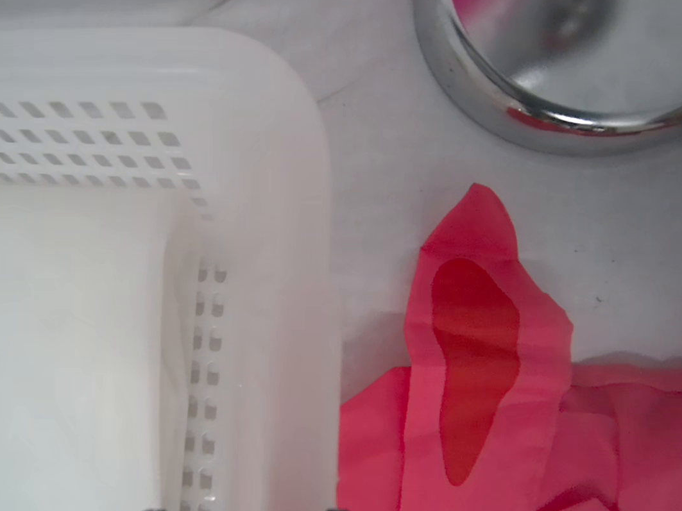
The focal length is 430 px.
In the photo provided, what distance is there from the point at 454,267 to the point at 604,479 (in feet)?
0.308

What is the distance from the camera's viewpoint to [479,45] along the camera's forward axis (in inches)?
8.12

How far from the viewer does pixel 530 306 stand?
18.9 centimetres

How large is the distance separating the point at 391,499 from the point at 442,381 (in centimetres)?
5.0

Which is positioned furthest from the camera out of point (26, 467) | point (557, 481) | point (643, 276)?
point (643, 276)

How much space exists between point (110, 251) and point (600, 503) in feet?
0.686

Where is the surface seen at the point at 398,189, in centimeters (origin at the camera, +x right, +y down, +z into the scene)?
(2.4, -2.8, 21.8)

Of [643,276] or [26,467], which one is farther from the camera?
[643,276]

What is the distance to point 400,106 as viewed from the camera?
0.223 metres

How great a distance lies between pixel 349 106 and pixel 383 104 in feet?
0.053

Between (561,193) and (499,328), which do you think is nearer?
(499,328)

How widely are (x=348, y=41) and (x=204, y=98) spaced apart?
12.4 centimetres

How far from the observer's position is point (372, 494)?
0.178 m

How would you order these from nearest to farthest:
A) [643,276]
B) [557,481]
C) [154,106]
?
[154,106] → [557,481] → [643,276]

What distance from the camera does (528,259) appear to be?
0.216 meters

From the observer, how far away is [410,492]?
0.581ft

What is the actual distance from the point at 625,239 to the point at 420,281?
0.306 ft

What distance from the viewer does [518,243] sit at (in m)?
0.217

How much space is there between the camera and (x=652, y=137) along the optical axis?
0.213m

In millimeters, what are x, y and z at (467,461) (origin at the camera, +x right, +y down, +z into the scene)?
(48, 76, 179)

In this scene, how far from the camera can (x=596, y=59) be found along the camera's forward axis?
8.14 inches

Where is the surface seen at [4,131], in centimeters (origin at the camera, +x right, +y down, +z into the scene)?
(-11.7, -4.1, 13.2)

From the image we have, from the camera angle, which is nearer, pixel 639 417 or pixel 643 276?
pixel 639 417
